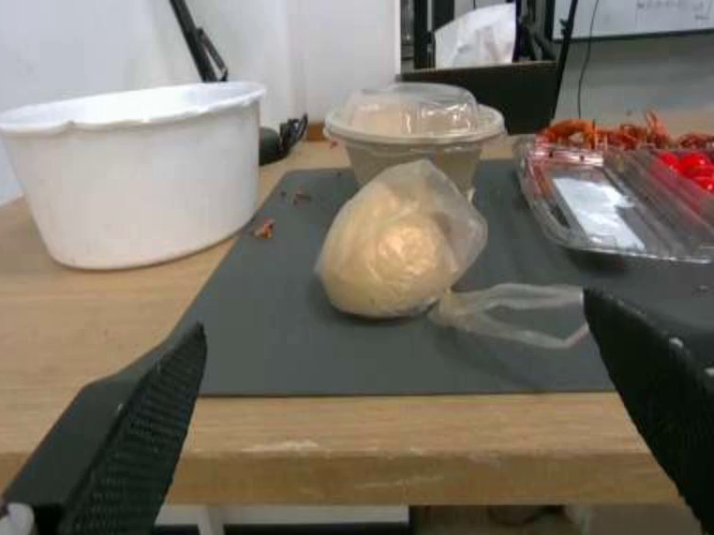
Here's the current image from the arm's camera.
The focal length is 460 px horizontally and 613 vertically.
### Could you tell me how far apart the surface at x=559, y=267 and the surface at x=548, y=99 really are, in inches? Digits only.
17.6

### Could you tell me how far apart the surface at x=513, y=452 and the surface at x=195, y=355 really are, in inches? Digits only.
5.2

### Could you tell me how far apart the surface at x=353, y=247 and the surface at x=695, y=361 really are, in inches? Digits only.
7.4

